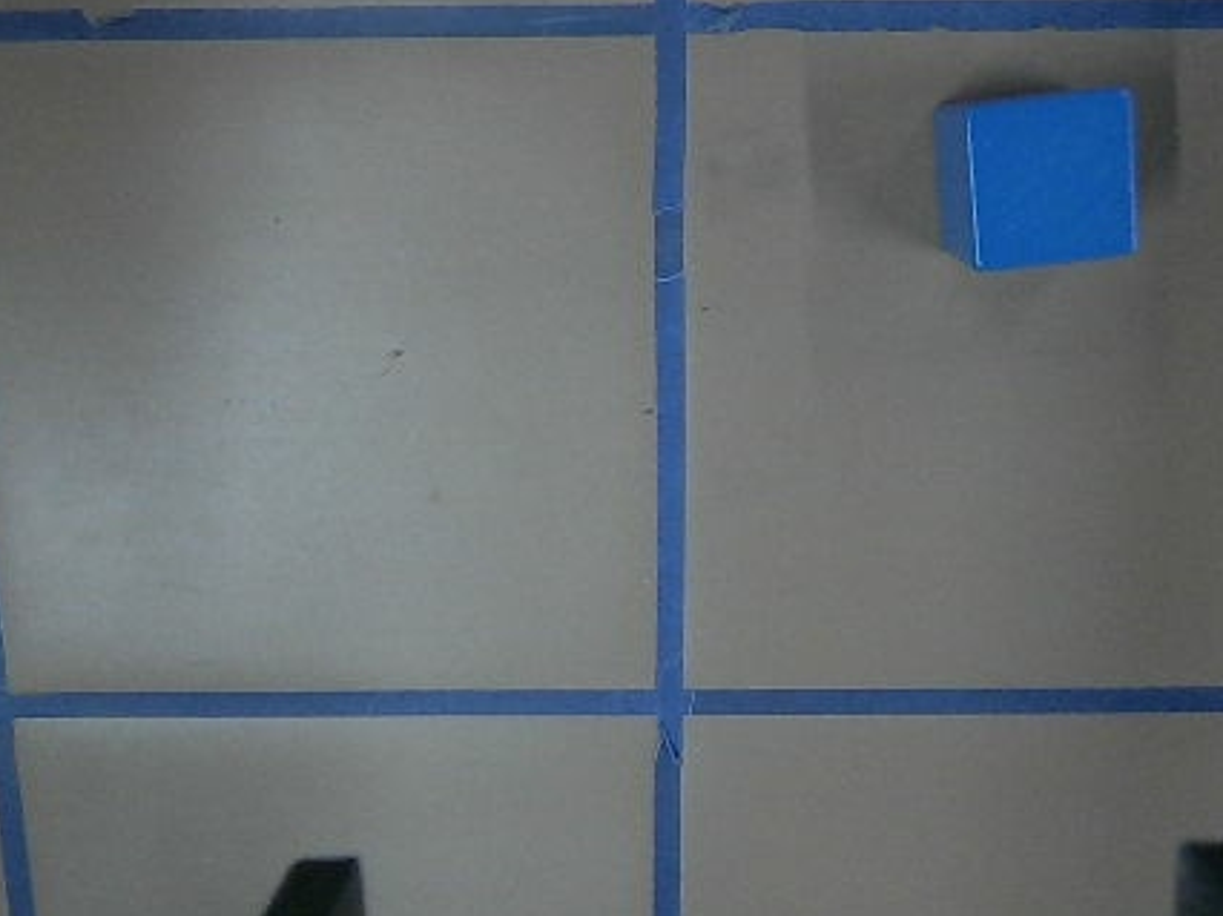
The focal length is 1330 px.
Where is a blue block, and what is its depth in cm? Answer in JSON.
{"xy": [1037, 170], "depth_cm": 38.9}
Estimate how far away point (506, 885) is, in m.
0.50
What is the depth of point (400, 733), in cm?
48.6
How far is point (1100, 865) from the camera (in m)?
0.50
